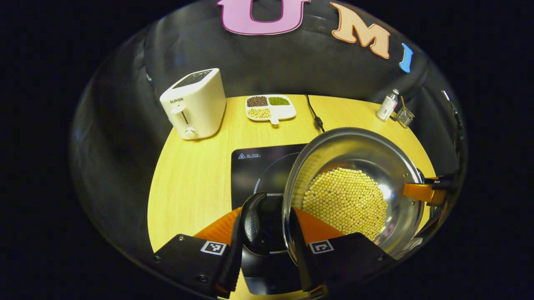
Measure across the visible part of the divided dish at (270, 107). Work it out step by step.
Physical size ≈ 15.4 cm
Opposite edges: (245, 109), (295, 109)
Apparent size = 295 - 245 = 50 px
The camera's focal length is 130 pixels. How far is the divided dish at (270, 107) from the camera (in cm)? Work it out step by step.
Depth = focal length · physical size / apparent size = 130 · 15.4 / 50 = 40.0 cm
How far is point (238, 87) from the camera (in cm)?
43.3
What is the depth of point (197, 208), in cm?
21.4
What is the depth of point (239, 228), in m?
0.096
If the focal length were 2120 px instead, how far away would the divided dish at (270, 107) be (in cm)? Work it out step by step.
Depth = focal length · physical size / apparent size = 2120 · 15.4 / 50 = 653.0 cm
